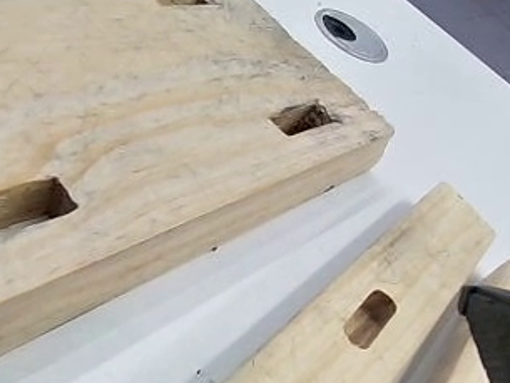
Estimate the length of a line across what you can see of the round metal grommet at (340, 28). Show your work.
Actual size ~ 5.7 cm
Opposite edges: (316, 12), (384, 58)
Apparent size = sqrt((384 - 316)**2 + (58 - 12)**2) = 82 px
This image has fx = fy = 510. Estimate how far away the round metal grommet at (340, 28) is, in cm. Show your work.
Depth = focal length * actual size / apparent size = 510 * 5.7 / 82 = 35.5 cm
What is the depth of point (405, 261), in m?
0.19
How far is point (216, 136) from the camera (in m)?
0.18
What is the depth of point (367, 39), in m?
0.36
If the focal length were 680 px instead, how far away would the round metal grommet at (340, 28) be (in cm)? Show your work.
Depth = focal length * actual size / apparent size = 680 * 5.7 / 82 = 47.3 cm
